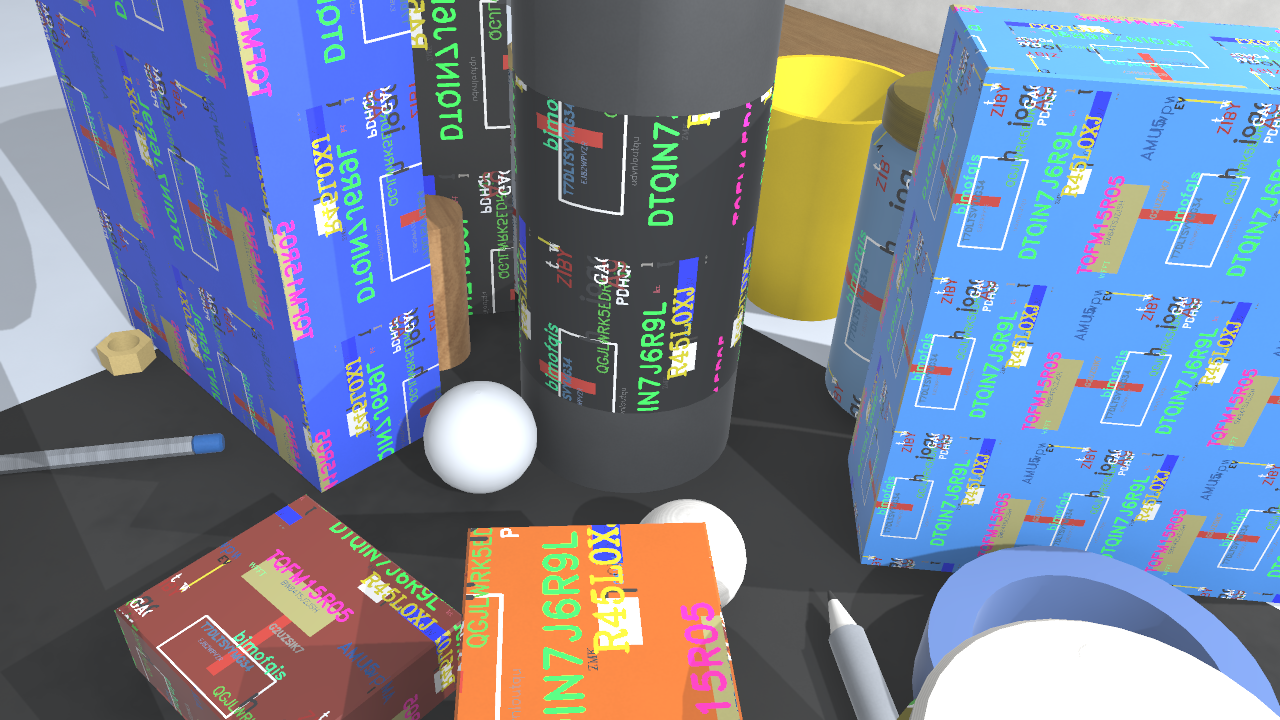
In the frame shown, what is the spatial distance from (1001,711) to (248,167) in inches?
10.20

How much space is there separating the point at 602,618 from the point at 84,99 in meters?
0.297

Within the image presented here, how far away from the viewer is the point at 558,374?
37.3 cm

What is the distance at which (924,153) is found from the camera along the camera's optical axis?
1.069 ft

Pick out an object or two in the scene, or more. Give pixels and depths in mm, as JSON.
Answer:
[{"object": "ball", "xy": [480, 437], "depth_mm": 365}, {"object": "box", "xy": [295, 628], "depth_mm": 301}]

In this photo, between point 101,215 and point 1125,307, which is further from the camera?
point 101,215

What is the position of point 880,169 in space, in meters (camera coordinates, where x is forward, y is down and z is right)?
(0.377, -0.071, 0.090)

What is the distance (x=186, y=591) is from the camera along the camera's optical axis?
1.017 feet

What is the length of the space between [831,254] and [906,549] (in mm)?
161

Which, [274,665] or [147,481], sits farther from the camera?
[147,481]

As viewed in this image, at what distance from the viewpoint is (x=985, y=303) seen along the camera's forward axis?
0.303 m

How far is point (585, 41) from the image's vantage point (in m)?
0.296

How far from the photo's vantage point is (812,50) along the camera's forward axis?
2.880m

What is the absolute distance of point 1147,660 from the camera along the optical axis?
0.191 m

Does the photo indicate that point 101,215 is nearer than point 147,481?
No

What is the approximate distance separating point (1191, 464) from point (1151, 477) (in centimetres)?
1.3

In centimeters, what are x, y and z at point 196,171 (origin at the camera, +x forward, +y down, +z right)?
(34.3, -6.4, -15.0)

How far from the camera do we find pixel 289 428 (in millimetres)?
383
